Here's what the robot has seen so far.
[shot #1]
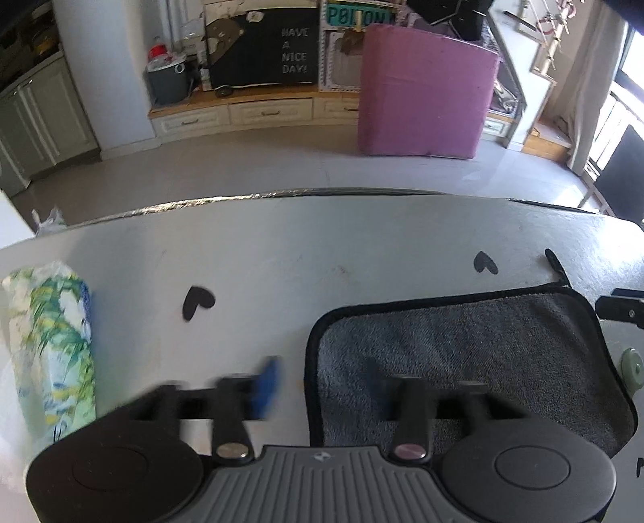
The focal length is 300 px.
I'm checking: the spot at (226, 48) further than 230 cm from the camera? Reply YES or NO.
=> NO
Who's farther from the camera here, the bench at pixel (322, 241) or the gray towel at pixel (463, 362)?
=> bench
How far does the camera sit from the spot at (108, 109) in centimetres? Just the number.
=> 124.0
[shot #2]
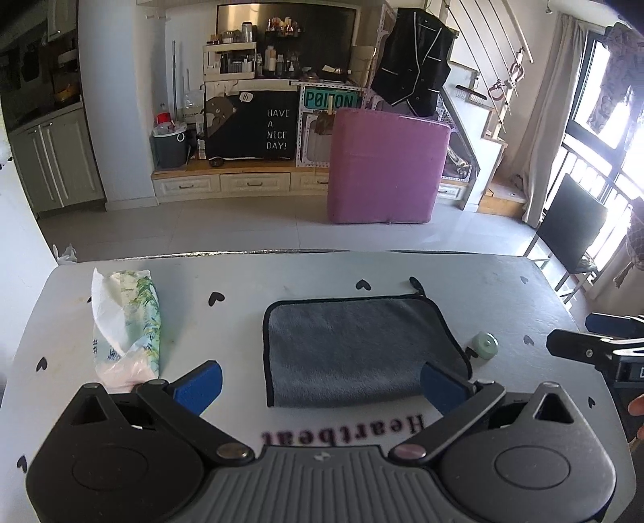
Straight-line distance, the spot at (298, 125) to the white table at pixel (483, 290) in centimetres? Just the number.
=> 163.7
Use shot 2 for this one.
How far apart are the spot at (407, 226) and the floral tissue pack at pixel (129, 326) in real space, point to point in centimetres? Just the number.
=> 198.3
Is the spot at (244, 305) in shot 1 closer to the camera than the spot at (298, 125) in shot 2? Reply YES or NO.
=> YES
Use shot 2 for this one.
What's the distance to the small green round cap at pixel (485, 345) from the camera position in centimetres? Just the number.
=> 46.4
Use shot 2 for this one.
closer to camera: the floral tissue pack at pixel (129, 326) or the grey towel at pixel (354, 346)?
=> floral tissue pack
